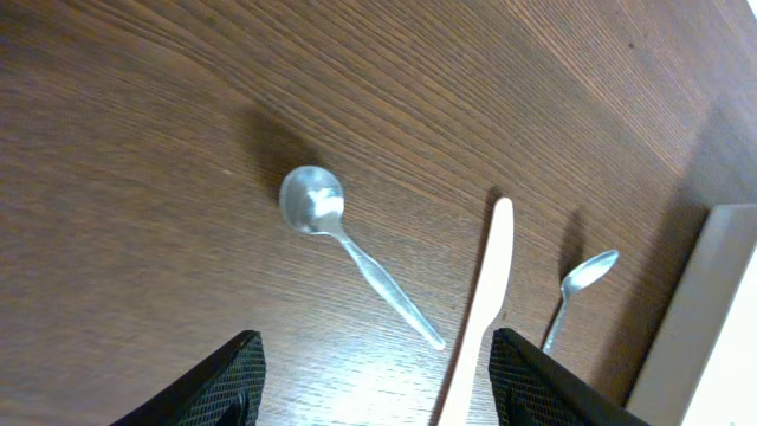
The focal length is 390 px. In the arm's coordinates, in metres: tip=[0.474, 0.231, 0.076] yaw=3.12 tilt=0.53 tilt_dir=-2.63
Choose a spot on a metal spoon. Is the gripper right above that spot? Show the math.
Metal spoon: at (311, 197)
Going straight down, the gripper lands at: (290, 255)
Error right in the image ≈ 0.005 m
Error up in the image ≈ 0.028 m
Image right, in the arm's axes = (cos(yaw), sin(yaw)) = (cos(3.12), sin(3.12)) = (-1.000, 0.022)
Image up, in the arm's axes = (-sin(yaw), cos(yaw)) = (-0.022, -1.000)
Move = error right × image right + error up × image up = 0.005 × (-1.000, 0.022) + 0.028 × (-0.022, -1.000) = (-0.006, -0.028) m
Goal = tip + move = (0.474, 0.231) + (-0.006, -0.028) = (0.468, 0.203) m
Distance to move = √((-0.006)² + (-0.028)²) = 0.029 m
Lined up (within 0.02 m)? 0.029 ≥ 0.02, so no
